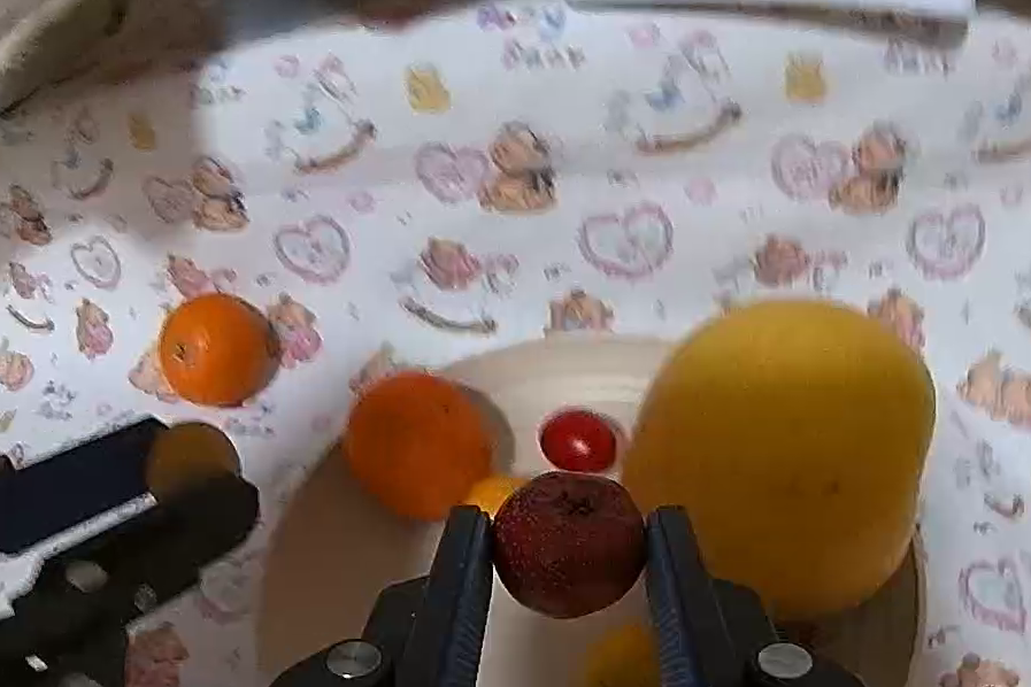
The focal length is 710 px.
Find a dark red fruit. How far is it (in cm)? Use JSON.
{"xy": [564, 534], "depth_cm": 11.5}
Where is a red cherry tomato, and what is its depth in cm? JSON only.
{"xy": [577, 441], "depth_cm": 23.7}
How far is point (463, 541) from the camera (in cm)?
10.8
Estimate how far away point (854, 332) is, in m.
0.155
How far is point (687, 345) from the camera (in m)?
0.172
